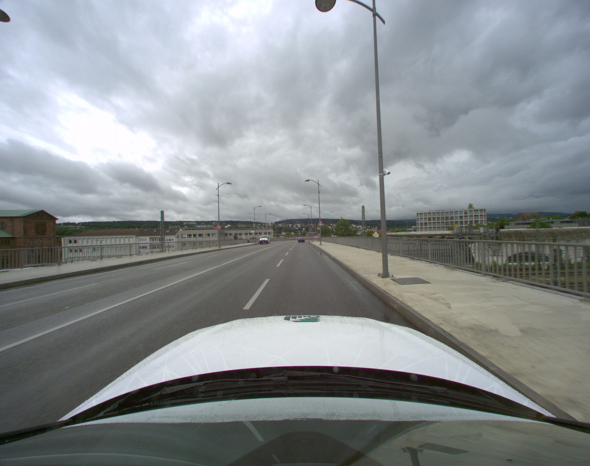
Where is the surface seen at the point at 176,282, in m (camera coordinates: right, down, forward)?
(-3.92, 1.60, 7.03)

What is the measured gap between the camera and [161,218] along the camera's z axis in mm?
45847

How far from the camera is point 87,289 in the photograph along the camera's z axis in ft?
21.6

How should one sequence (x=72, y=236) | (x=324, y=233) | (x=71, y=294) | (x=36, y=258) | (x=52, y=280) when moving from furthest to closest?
(x=72, y=236), (x=324, y=233), (x=36, y=258), (x=52, y=280), (x=71, y=294)

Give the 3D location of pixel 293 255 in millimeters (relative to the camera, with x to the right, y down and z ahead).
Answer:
(-398, 1674, 15599)

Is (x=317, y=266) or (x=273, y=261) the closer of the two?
(x=317, y=266)

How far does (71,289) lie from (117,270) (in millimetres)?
4474

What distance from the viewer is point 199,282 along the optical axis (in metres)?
7.10

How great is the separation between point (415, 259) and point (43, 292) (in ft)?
43.3

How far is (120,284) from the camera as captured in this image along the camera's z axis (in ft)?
23.2

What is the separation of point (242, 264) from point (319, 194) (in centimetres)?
1997

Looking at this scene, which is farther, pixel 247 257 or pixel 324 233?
pixel 324 233

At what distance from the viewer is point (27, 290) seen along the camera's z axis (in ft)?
21.8

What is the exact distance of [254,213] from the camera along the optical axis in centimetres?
5187

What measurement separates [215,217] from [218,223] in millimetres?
927

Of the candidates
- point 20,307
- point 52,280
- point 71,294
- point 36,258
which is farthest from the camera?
point 36,258

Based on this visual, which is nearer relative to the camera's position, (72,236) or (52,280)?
(52,280)

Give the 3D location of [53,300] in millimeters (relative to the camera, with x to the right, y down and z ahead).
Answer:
(-6014, 1670, 5400)

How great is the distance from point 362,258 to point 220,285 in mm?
7094

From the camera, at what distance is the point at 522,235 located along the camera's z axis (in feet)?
167

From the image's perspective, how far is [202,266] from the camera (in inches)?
434

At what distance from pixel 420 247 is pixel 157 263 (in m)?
14.3

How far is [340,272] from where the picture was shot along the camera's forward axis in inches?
330
